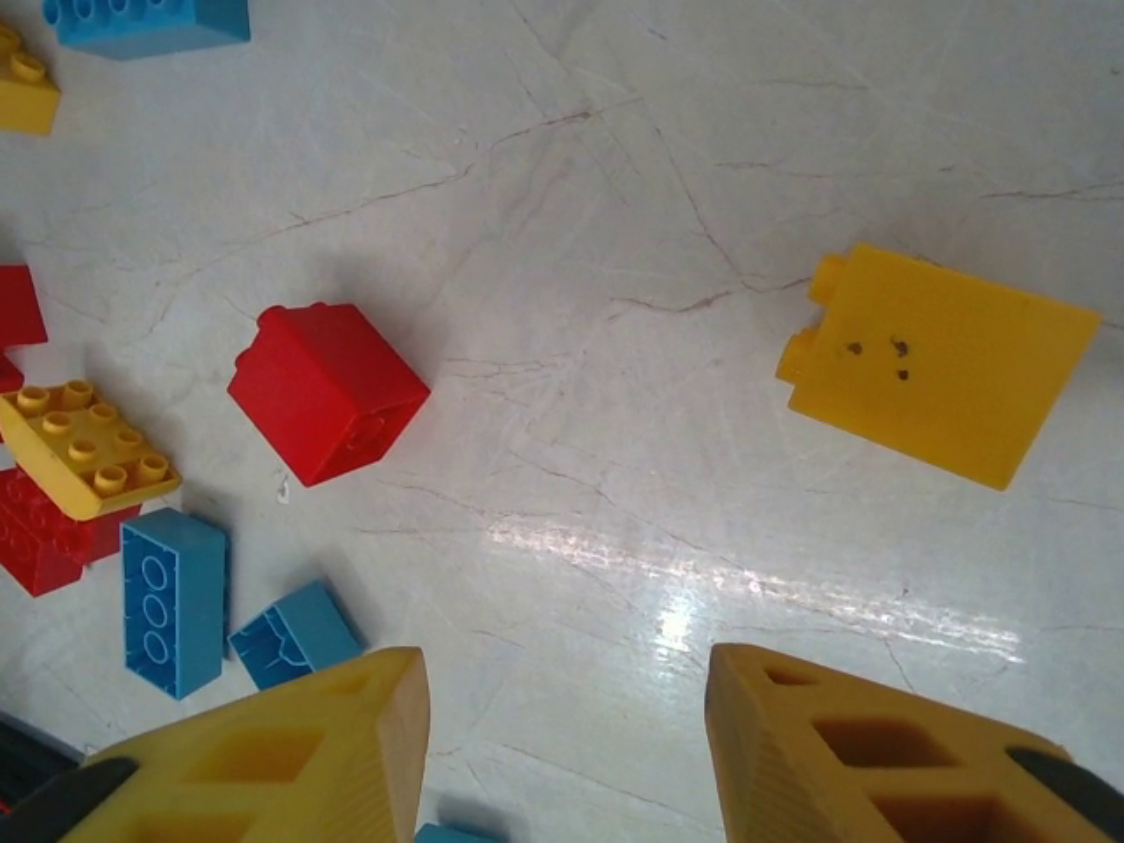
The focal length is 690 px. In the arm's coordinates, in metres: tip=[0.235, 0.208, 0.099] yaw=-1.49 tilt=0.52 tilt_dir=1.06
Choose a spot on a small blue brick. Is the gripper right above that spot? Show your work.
Small blue brick: at (172, 554)
Going straight down, the gripper lands at: (716, 506)
Gap right in the picture ≈ -0.181 m
Gap up in the picture ≈ -0.033 m
Picture right, in the arm's axes = (cos(yaw), sin(yaw)) = (cos(-1.49), sin(-1.49)) = (0.081, -0.997)
Picture up, in the arm's axes = (-sin(yaw), cos(yaw)) = (0.997, 0.081)
Move = gap right × picture right + gap up × picture up = -0.181 × (0.081, -0.997) + (-0.033) × (0.997, 0.081) = (-0.048, 0.178) m
New position = tip + move = (0.235, 0.208) + (-0.048, 0.178) = (0.187, 0.386) m
Length of the move = √((-0.048)² + 0.178²) = 0.184 m
Lined up (within 0.02 m)? 0.184 ≥ 0.02, so no
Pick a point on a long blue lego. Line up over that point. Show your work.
Long blue lego: at (118, 30)
Going straight down, the gripper lands at: (716, 506)
Gap right in the picture ≈ -0.175 m
Gap up in the picture ≈ 0.132 m
Picture right, in the arm's axes = (cos(yaw), sin(yaw)) = (cos(-1.49), sin(-1.49)) = (0.081, -0.997)
Picture up, in the arm's axes = (-sin(yaw), cos(yaw)) = (0.997, 0.081)
Move = gap right × picture right + gap up × picture up = -0.175 × (0.081, -0.997) + 0.132 × (0.997, 0.081) = (0.117, 0.185) m
New position = tip + move = (0.235, 0.208) + (0.117, 0.185) = (0.352, 0.393) m
Length of the move = √(0.117² + 0.185²) = 0.219 m
Lined up to begin with (within 0.02 m)? 0.219 ≥ 0.02, so no
